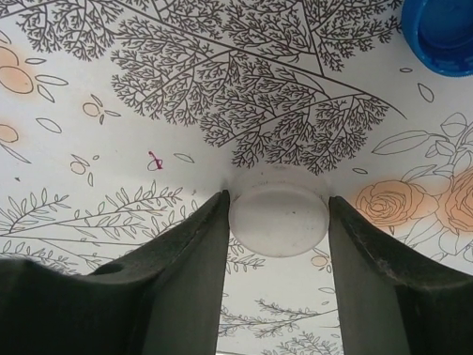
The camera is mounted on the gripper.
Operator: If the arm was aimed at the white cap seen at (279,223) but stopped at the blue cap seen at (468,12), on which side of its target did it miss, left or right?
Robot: right
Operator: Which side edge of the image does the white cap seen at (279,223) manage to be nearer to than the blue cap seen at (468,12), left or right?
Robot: left
